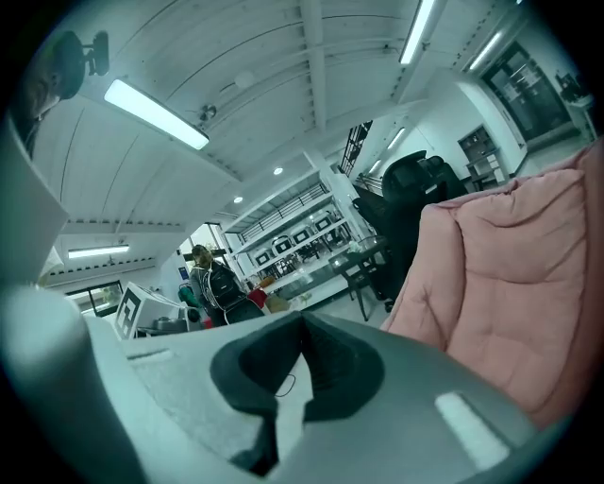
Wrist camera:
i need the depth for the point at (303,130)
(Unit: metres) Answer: 2.428 metres
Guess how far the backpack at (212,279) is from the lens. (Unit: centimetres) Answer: 116.8 centimetres
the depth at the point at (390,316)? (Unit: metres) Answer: 0.389 metres
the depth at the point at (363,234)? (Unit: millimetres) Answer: 2029 millimetres
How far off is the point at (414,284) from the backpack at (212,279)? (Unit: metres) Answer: 1.441 metres
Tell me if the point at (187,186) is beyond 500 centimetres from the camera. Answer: nope
